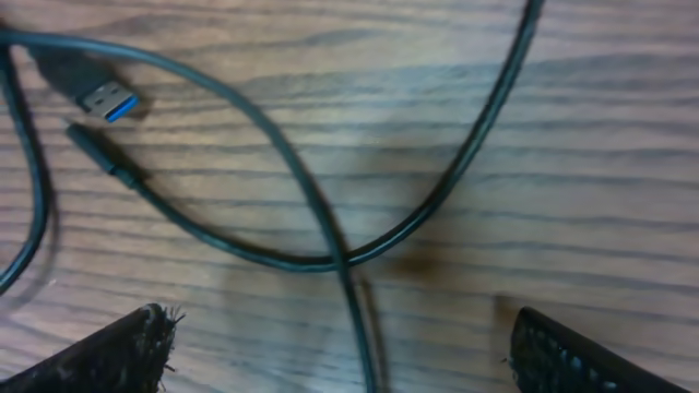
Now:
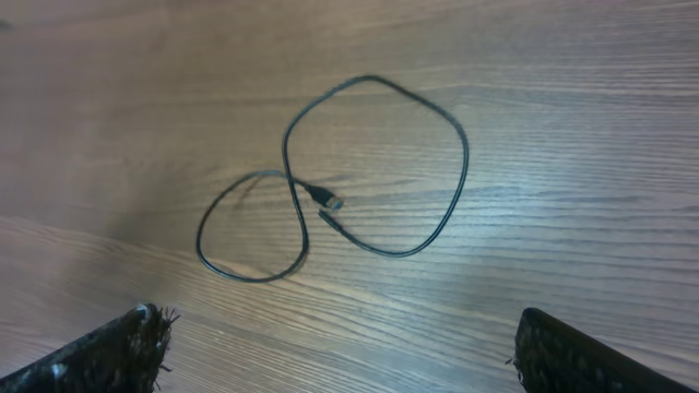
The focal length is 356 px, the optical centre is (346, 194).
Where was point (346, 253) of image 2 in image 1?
[164, 253]
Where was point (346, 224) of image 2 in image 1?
[162, 167]
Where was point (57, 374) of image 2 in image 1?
on the gripper
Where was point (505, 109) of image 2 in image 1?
out of view
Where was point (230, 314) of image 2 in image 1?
out of view
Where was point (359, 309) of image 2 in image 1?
out of view
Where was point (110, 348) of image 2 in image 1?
on the gripper
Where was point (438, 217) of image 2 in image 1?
[439, 153]
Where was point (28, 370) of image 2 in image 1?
on the gripper
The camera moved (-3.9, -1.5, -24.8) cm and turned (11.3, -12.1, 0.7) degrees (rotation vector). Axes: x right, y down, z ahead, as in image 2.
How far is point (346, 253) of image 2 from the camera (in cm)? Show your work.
In image 1: (164, 253)
Lens distortion: small
Corrected for the turn = (164, 253) rotated by (-11.3, 12.1, -0.7) degrees = (245, 322)
Disparity in x = 245 - 346 = -101 px
Pixels from centre = 245 - 346 = -101 px
Depth = (focal length * move right - pixels from centre * move ahead) / disparity = (356 * (-3.9) - (-101) * (-24.8)) / (-101) = (-1388.4 - 2504.8) / (-101) = -3893.2 / (-101) = 38.5 cm
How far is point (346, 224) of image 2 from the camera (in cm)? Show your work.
In image 1: (162, 167)
Lens distortion: small
Corrected for the turn = (162, 167) rotated by (-11.3, 12.1, -0.7) degrees = (249, 239)
Disparity in x = 249 - 346 = -97 px
Pixels from centre = 249 - 346 = -97 px
Depth = (focal length * move right - pixels from centre * move ahead) / disparity = (356 * (-3.9) - (-97) * (-24.8)) / (-97) = (-1388.4 - 2405.6) / (-97) = -3794 / (-97) = 39.1 cm
